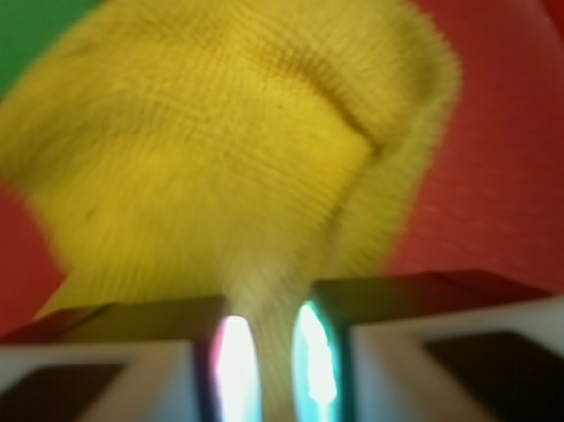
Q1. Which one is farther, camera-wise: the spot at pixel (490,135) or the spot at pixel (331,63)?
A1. spot at pixel (490,135)

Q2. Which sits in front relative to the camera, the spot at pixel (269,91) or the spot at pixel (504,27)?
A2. spot at pixel (269,91)

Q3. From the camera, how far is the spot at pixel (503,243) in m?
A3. 0.098

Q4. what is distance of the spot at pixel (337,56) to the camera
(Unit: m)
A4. 0.074

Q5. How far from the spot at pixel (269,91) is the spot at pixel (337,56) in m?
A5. 0.018

